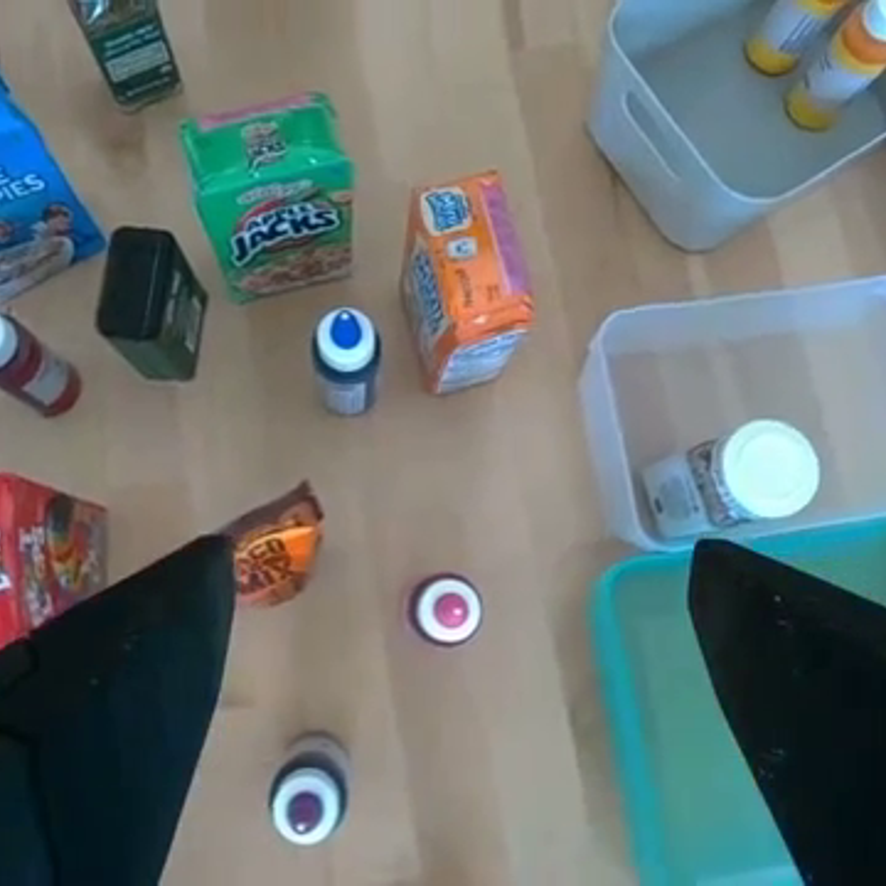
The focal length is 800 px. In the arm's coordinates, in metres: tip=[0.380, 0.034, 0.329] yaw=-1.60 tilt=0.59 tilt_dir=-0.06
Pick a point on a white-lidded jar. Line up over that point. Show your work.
White-lidded jar: at (739, 481)
Going straight down, the gripper lands at: (401, 611)
Error right in the image ≈ 0.148 m
Error up in the image ≈ 0.055 m
Image right, in the arm's axes = (cos(yaw), sin(yaw)) = (cos(-1.60), sin(-1.60)) = (-0.029, -1.000)
Image up, in the arm's axes = (-sin(yaw), cos(yaw)) = (1.000, -0.029)
Move = error right * image right + error up * image up = 0.148 * (-0.029, -1.000) + 0.055 * (1.000, -0.029) = (0.051, -0.150) m
Goal = tip + move = (0.380, 0.034) + (0.051, -0.150) = (0.431, -0.116) m
Distance to move = sqrt(0.051^2 + (-0.150)^2) = 0.158 m
Lined up before moving (within 0.02 m)? 0.158 >= 0.02, so no
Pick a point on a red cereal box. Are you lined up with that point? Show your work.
Red cereal box: at (13, 537)
Going straight down, the gripper lands at: (401, 611)
Error right in the image ≈ -0.162 m
Error up in the image ≈ 0.026 m
Image right, in the arm's axes = (cos(yaw), sin(yaw)) = (cos(-1.60), sin(-1.60)) = (-0.029, -1.000)
Image up, in the arm's axes = (-sin(yaw), cos(yaw)) = (1.000, -0.029)
Move = error right * image right + error up * image up = -0.162 * (-0.029, -1.000) + 0.026 * (1.000, -0.029) = (0.031, 0.161) m
Goal = tip + move = (0.380, 0.034) + (0.031, 0.161) = (0.411, 0.195) m
Distance to move = sqrt(0.031^2 + 0.161^2) = 0.164 m
Lined up (within 0.02 m)? 0.164 >= 0.02, so no
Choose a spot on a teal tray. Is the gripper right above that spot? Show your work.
Teal tray: at (702, 828)
Going straight down, the gripper lands at: (401, 611)
Error right in the image ≈ 0.163 m
Error up in the image ≈ -0.114 m
Image right, in the arm's axes = (cos(yaw), sin(yaw)) = (cos(-1.60), sin(-1.60)) = (-0.029, -1.000)
Image up, in the arm's axes = (-sin(yaw), cos(yaw)) = (1.000, -0.029)
Move = error right * image right + error up * image up = 0.163 * (-0.029, -1.000) + (-0.114) * (1.000, -0.029) = (-0.119, -0.160) m
Goal = tip + move = (0.380, 0.034) + (-0.119, -0.160) = (0.261, -0.126) m
Distance to move = sqrt((-0.119)^2 + (-0.160)^2) = 0.199 m
Lined up (within 0.02 m)? 0.199 >= 0.02, so no
